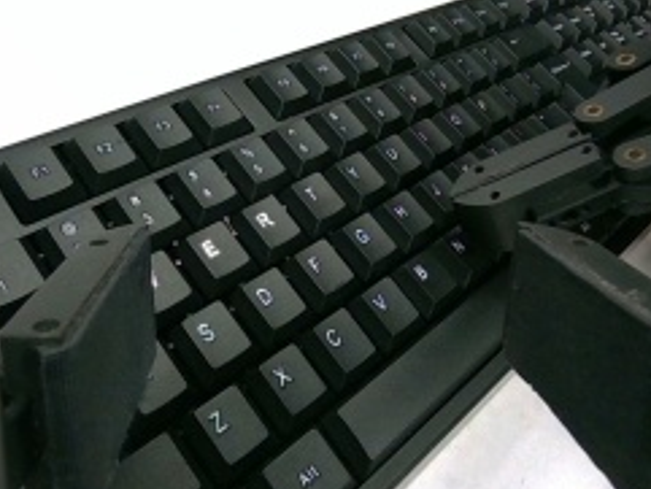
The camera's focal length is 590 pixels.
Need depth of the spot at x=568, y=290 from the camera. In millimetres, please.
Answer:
77 mm
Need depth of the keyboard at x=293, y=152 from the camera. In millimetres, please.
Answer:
181 mm
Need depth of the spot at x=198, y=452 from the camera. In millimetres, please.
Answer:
131 mm
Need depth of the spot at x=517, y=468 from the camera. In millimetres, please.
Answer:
178 mm
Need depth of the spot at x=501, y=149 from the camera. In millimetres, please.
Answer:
221 mm
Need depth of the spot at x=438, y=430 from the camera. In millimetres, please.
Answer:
159 mm
